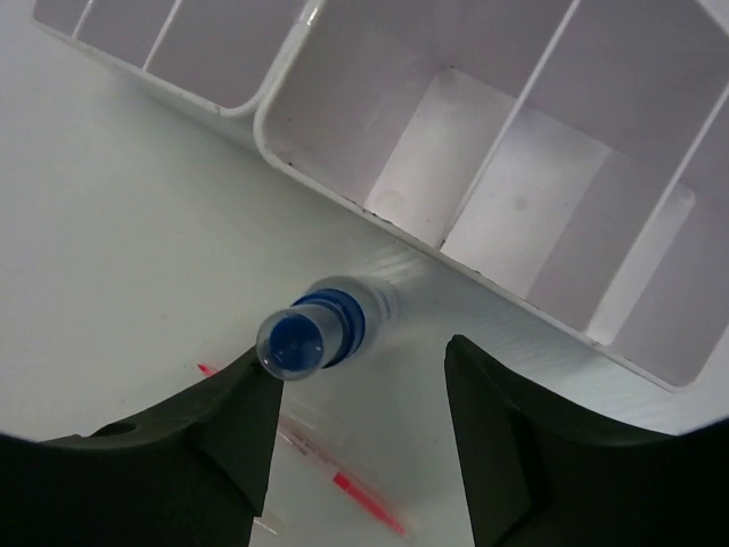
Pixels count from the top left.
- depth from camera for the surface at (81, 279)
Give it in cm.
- Close to 25.3 cm.
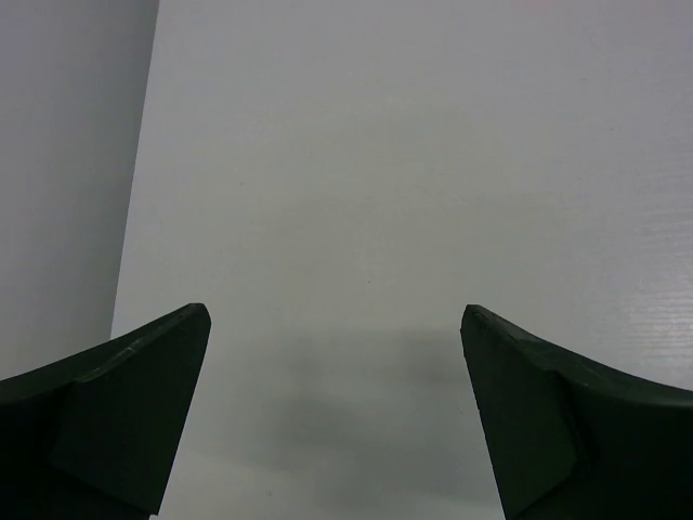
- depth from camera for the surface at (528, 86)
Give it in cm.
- Close to 22.3 cm.
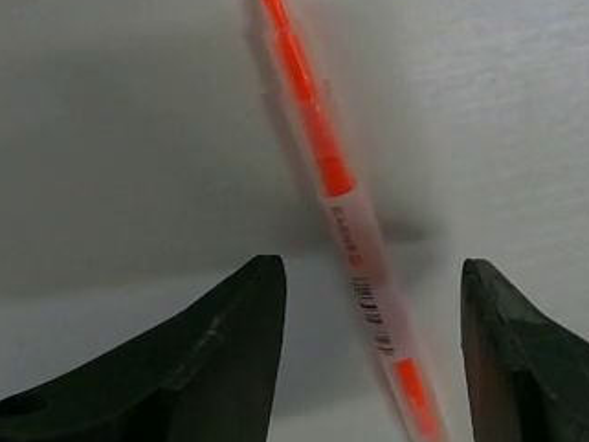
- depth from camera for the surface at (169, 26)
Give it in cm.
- Close to 12.9 cm.
